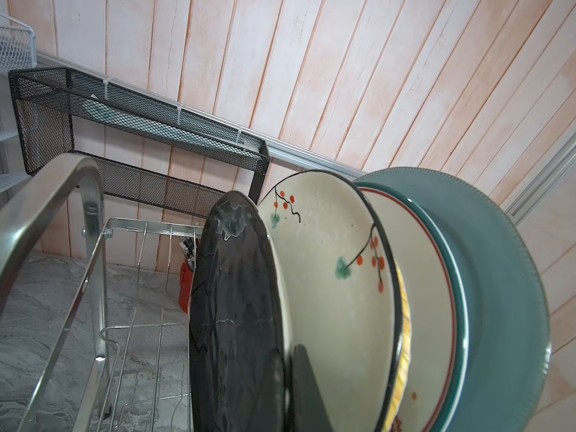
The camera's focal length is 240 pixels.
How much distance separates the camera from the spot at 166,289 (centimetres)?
57.6 cm
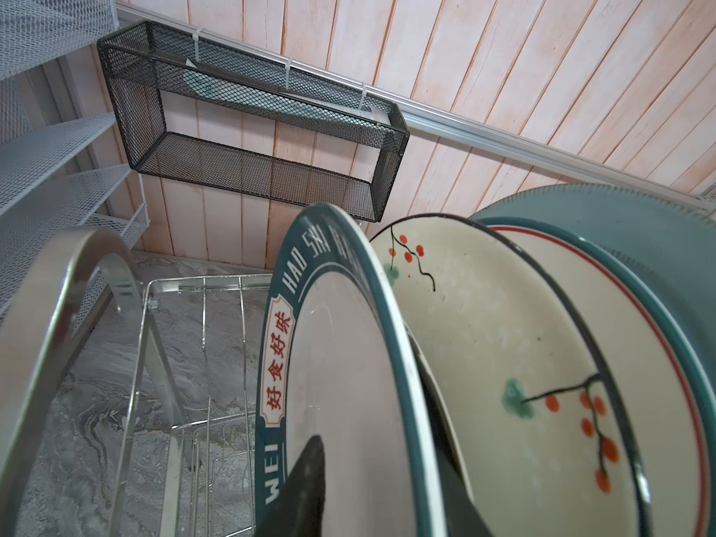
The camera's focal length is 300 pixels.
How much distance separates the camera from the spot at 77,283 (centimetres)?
11.0 cm
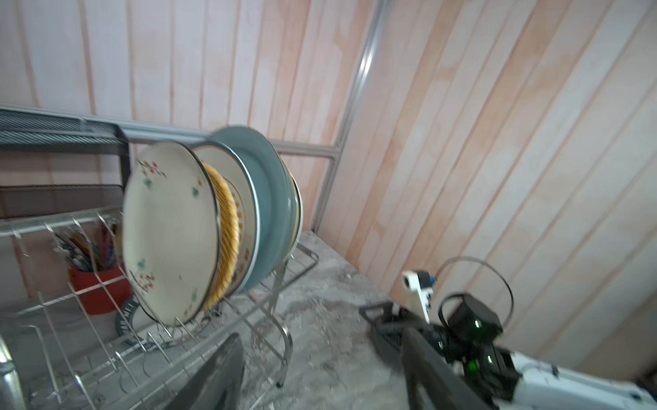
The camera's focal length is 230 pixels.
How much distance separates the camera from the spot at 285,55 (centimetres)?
69.8 cm
